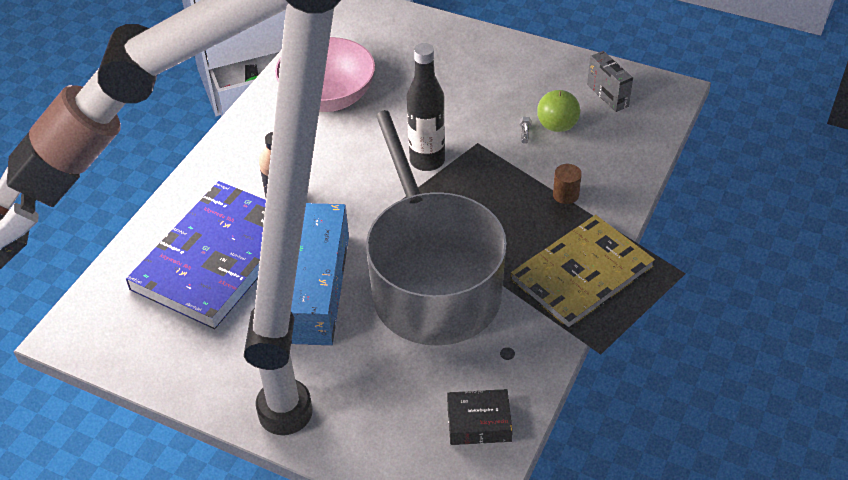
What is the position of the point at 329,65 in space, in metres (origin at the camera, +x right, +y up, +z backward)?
(-0.171, 0.316, -1.994)

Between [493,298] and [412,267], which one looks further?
[412,267]

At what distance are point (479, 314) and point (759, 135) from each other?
62.27 inches

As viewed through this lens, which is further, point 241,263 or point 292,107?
point 241,263

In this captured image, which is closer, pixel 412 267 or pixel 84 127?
pixel 84 127

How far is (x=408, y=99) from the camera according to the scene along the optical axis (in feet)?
5.703

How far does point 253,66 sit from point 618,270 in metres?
1.673

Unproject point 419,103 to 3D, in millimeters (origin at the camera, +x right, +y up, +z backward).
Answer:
(-7, 214, -1725)

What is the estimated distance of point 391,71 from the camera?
2.005 meters

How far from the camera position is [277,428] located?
147.8 cm

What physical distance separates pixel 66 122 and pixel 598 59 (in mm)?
1034

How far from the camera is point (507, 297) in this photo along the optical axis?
5.399 feet

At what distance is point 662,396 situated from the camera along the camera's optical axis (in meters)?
2.344

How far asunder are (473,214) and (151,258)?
0.495 m

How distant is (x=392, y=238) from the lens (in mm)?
1663

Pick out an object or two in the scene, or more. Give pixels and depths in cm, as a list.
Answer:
- box (609, 81): 189.4 cm
- bottle (425, 113): 173.5 cm

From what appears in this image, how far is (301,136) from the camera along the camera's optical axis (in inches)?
43.41

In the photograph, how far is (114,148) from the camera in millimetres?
2905
